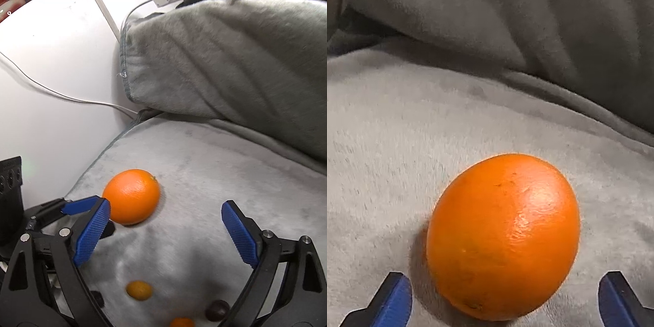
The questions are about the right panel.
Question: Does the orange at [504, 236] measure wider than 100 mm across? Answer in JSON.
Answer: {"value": false}

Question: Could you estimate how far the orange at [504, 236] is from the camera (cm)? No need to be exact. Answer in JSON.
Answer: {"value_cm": 12}

